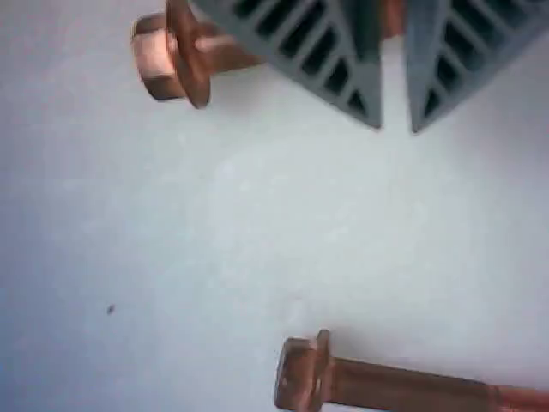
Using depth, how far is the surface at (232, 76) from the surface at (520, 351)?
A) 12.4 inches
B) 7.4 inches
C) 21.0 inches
B
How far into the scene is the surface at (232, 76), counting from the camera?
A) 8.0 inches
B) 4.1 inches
A
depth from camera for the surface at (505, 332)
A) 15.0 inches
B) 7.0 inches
B
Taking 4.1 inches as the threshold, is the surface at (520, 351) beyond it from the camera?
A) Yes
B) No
A
